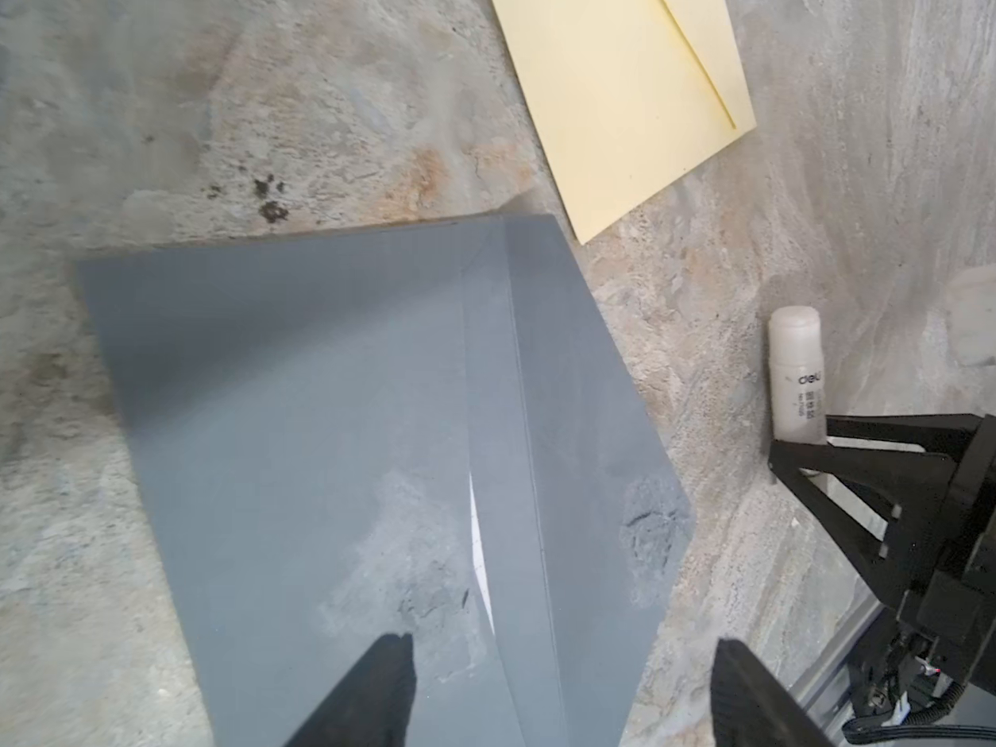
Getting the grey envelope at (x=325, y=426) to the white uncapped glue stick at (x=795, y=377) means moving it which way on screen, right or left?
right

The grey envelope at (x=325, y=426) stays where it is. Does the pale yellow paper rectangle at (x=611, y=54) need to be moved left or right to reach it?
left

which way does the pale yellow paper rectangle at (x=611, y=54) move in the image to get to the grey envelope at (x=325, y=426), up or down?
down

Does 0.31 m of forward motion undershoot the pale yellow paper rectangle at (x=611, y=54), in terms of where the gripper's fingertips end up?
nope

